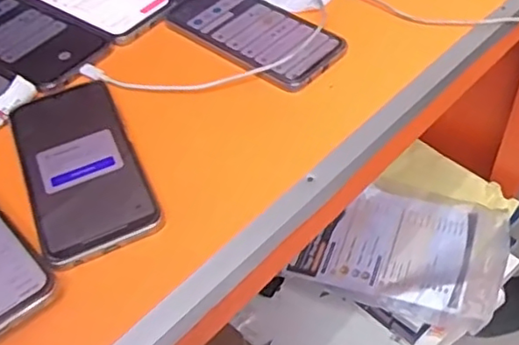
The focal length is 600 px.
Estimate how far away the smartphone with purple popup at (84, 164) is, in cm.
45.0
